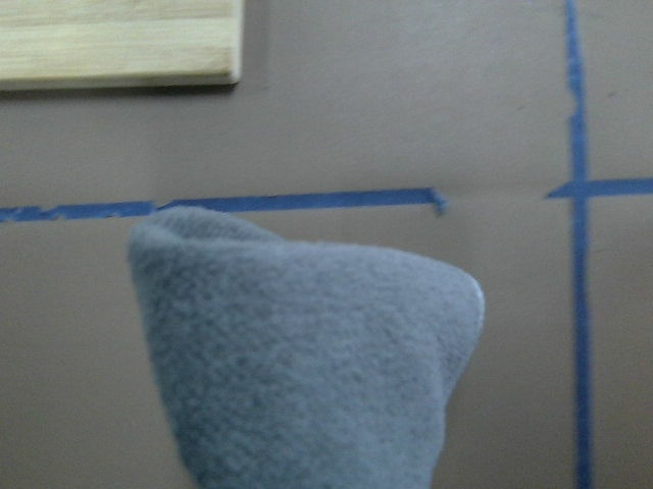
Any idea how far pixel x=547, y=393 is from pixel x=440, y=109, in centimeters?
18.8
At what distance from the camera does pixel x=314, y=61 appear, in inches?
12.1
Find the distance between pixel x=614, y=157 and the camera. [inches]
11.4
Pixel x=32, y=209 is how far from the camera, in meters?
0.318
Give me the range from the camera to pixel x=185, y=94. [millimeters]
313
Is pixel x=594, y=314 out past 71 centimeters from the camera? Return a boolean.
false
